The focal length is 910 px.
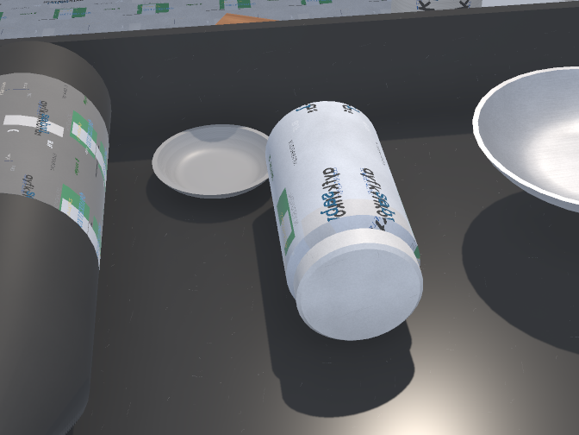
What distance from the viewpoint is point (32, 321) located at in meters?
0.360

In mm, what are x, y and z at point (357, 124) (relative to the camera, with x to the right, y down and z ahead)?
(38, -51, 503)

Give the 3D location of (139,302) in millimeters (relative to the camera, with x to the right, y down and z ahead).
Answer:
(-80, 45, 484)

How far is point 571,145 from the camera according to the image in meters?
0.523

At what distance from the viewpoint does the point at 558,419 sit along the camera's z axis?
414 millimetres

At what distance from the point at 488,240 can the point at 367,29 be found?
16.5cm

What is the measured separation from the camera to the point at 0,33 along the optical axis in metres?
2.489

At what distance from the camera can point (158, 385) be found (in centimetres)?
43.7

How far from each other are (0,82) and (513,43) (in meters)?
0.329

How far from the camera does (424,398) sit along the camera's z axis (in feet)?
1.397

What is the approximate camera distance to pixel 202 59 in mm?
590

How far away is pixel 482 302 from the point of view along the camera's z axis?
477mm

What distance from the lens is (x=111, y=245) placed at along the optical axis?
523 millimetres

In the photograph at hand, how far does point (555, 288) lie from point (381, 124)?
7.42 inches

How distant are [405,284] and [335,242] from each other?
4.1 cm

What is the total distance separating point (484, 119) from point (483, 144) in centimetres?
3.3

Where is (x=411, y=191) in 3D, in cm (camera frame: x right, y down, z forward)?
(7.5, -1.6, 55.9)
